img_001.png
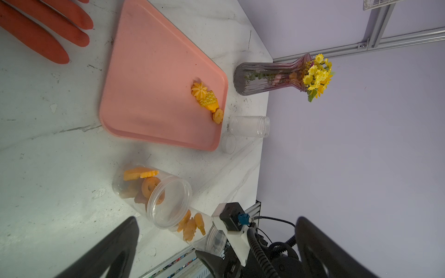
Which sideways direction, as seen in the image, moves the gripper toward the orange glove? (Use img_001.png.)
Left

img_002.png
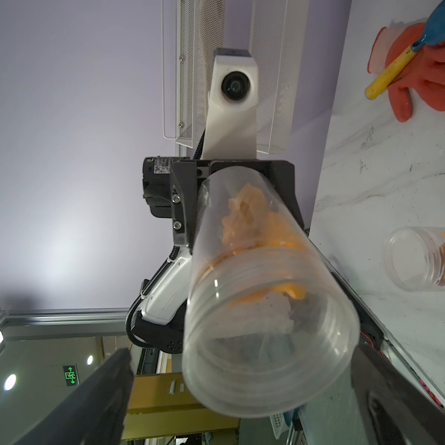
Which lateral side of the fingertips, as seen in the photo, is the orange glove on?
Right

